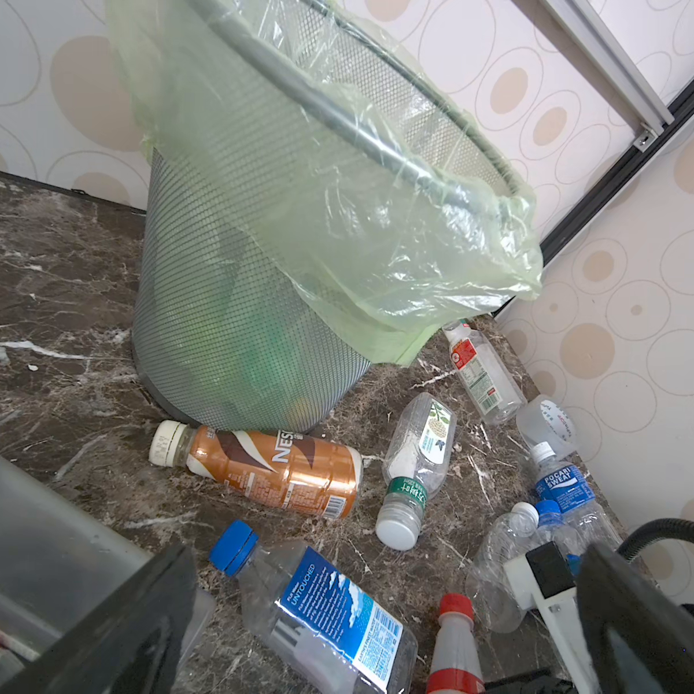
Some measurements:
In real life, the brown-labelled bottle located at 290,471 is about 16.2 cm long.
The brown-labelled bottle located at 290,471 has a depth from the camera of 30.9 cm.
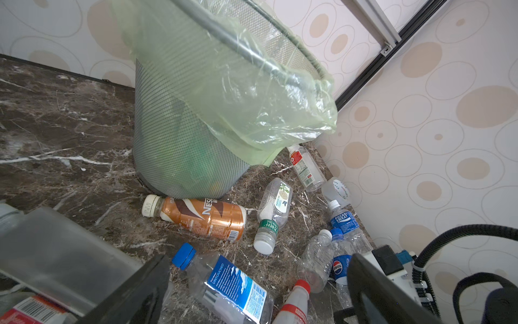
The blue-capped bottle located at 227,292 has a depth from the camera of 24.4 cm.
